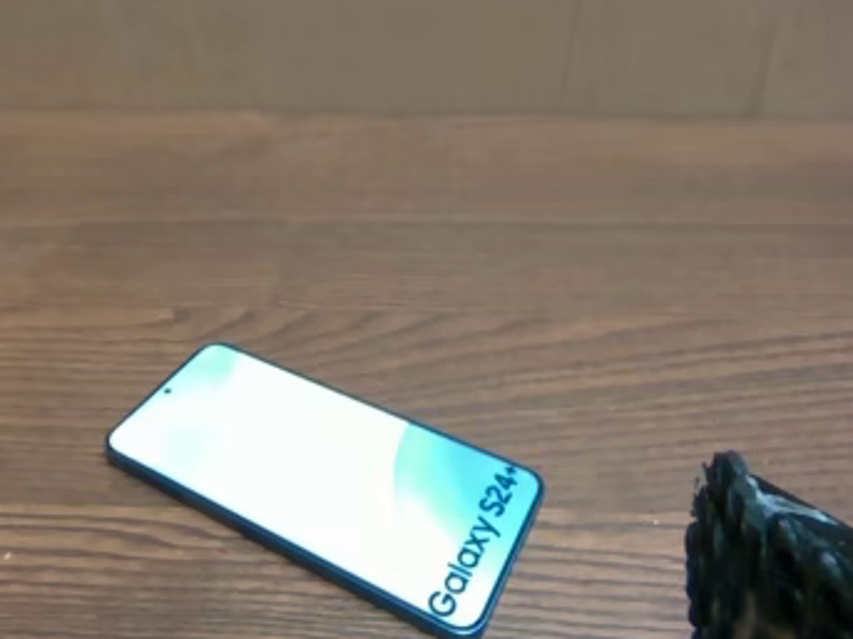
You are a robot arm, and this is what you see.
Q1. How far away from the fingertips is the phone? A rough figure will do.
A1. about 0.21 m

